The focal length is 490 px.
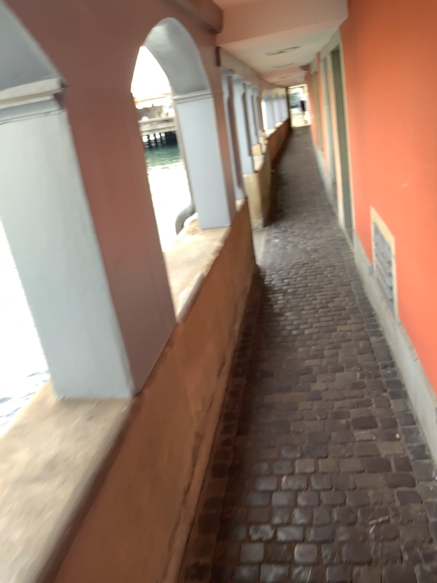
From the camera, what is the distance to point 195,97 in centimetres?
340

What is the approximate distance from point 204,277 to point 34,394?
50.4 inches

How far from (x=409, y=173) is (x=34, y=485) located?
5.98 feet

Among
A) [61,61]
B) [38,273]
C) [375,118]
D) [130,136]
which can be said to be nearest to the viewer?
[61,61]

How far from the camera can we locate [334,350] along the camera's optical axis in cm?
311

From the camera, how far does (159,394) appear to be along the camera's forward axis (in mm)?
1778

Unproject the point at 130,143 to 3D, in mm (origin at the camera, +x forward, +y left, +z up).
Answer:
(1630, 292, 472)

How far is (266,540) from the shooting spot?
72.1 inches

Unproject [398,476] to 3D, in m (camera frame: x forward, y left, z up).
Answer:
(2.02, -0.75, -0.79)

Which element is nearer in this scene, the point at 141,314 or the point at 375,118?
the point at 141,314

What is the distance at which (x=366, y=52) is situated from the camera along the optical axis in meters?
2.67

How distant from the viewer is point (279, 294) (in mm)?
4242

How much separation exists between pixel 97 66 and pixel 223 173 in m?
2.21

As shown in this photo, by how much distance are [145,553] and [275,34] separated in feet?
11.3

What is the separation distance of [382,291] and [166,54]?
6.12 ft

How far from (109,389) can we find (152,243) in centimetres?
60

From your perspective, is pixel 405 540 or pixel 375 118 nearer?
pixel 405 540

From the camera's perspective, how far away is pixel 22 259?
150 cm

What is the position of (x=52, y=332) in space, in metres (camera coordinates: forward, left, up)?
(1.57, 0.53, -0.15)

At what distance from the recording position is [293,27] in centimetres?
352

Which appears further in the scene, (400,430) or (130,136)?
(400,430)

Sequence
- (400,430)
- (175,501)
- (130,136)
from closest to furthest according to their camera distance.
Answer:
(130,136), (175,501), (400,430)

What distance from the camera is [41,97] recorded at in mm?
1288
